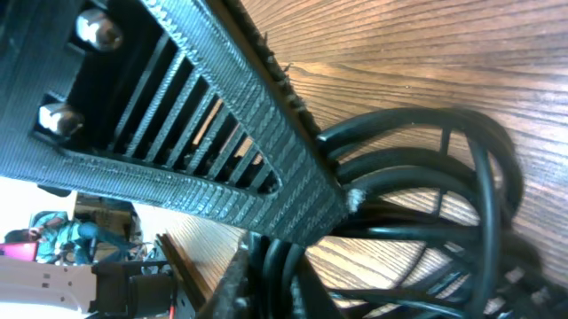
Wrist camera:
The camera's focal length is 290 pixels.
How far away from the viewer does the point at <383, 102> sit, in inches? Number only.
9.8
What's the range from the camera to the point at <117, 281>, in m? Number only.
0.403
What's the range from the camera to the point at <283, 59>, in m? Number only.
0.368
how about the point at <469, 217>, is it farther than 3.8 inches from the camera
yes
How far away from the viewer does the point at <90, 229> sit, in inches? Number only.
125.5
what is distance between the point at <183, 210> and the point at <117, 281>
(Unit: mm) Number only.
430
